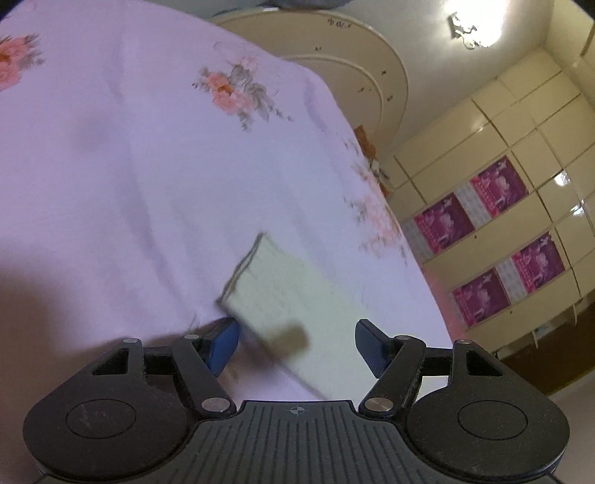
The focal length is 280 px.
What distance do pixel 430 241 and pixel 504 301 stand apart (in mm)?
895

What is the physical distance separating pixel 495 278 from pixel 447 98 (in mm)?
1566

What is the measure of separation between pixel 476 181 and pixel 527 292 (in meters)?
1.077

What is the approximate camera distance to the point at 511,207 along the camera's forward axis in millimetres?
1853

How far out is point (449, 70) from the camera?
1358 mm

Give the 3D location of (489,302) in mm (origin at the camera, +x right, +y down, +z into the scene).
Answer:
(1682, 354, 2054)

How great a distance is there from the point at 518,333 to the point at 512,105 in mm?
2060

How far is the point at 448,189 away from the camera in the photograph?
7.022ft

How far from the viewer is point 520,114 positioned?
162.3 cm

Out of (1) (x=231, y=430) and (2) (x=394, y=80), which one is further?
(2) (x=394, y=80)

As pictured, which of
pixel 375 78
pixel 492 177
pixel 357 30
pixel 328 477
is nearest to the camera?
pixel 328 477

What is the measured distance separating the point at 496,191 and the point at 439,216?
589mm

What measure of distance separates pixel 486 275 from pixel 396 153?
1.361 metres

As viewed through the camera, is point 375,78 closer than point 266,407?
No

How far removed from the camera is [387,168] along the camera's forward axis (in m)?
2.389

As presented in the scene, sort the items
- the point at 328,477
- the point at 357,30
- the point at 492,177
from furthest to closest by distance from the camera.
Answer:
the point at 492,177 → the point at 357,30 → the point at 328,477

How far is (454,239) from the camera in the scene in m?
2.173

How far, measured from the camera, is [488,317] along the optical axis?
207.2cm

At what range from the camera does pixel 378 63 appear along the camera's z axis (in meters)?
1.068

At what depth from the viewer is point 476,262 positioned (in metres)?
2.094

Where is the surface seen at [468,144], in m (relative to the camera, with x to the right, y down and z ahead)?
(1.465, -1.024, 1.964)

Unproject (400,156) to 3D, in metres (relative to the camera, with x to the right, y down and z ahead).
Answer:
(0.911, -0.958, 2.311)

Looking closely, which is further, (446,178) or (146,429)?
(446,178)
